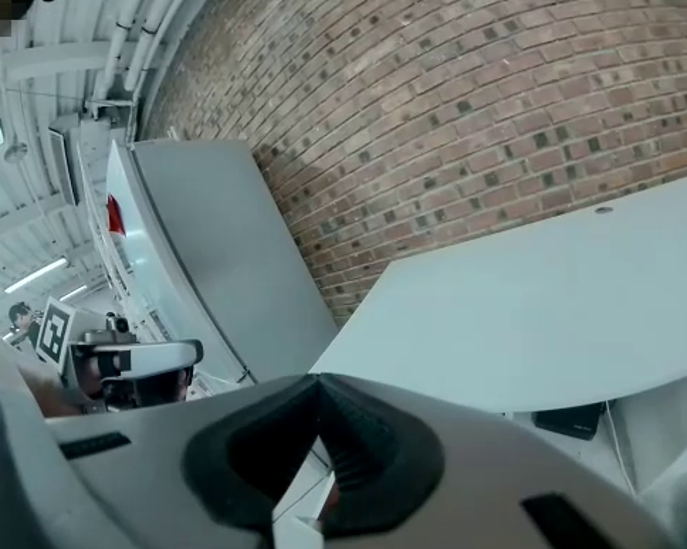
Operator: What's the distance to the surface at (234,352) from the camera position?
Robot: 605 mm
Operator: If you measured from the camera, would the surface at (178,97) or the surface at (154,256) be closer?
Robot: The surface at (154,256)
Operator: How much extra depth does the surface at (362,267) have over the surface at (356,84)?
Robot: 327 mm
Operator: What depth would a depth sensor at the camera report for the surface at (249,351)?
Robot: 647 mm
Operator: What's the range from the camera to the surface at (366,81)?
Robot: 595 mm
